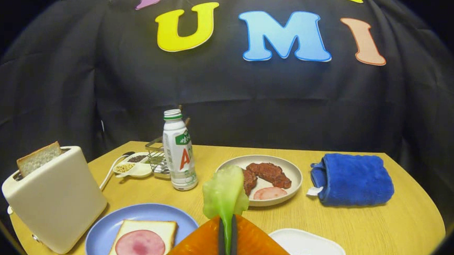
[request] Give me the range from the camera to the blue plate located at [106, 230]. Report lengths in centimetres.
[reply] 21.9 cm
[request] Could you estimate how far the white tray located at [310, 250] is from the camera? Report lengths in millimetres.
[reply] 195 mm
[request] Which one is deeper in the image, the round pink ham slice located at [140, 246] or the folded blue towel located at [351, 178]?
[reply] The folded blue towel
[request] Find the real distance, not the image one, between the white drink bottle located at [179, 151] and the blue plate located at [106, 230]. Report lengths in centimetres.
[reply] 24.6 cm
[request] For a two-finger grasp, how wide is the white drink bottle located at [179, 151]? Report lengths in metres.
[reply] 0.065 m
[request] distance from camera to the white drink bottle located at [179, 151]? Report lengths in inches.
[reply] 14.4 in
